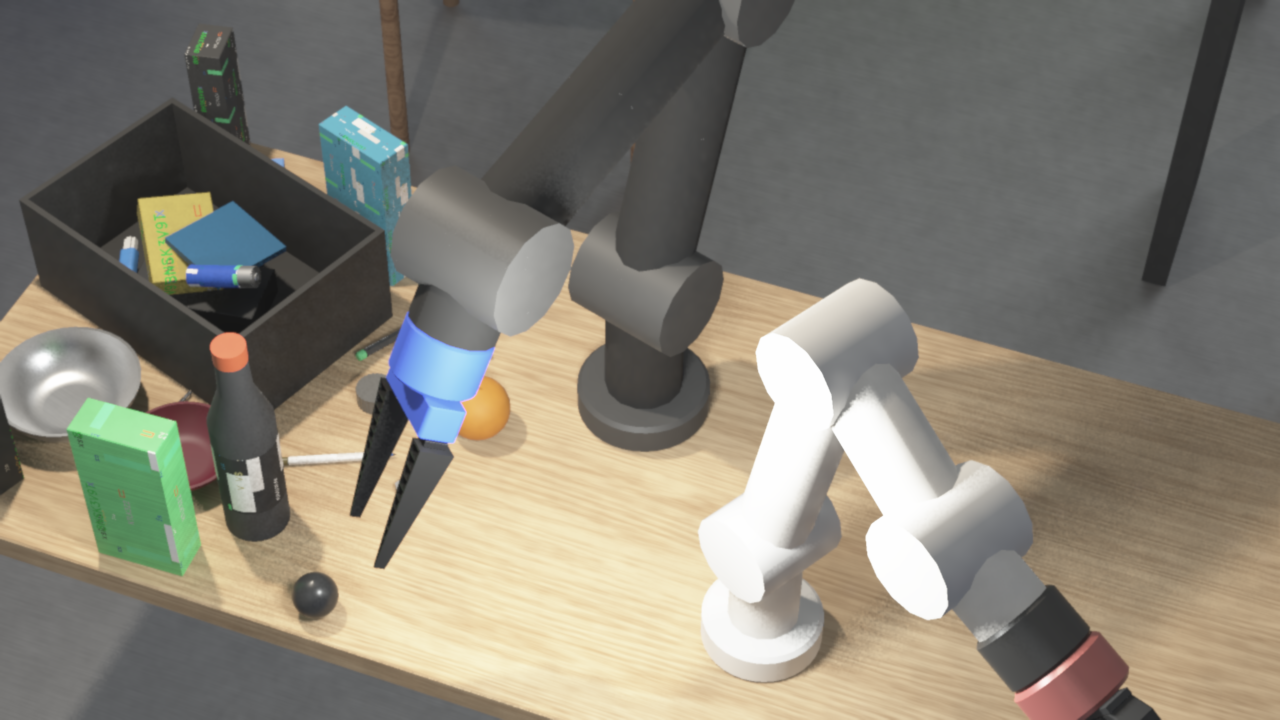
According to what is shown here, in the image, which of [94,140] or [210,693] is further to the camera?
[94,140]

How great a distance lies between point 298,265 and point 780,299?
1.616ft

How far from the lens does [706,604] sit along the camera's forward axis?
1996 millimetres

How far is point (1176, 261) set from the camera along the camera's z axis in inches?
135.46

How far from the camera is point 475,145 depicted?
3.596m

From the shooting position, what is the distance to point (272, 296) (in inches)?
89.64

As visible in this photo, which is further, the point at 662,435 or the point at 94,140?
the point at 94,140

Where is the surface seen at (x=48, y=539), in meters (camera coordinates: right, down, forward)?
(-0.541, 0.164, 2.078)

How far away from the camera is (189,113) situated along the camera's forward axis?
7.542 ft

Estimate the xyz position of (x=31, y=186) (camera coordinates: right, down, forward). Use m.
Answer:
(-0.942, -0.269, 3.517)

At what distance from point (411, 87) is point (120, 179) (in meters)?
1.417

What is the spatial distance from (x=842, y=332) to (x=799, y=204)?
187.8 cm

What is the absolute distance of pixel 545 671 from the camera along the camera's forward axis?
78.24 inches

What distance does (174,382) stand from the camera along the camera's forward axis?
2212mm

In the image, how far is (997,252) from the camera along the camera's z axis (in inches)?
135.76

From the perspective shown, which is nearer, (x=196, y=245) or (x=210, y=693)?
(x=196, y=245)

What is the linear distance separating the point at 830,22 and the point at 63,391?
6.358ft

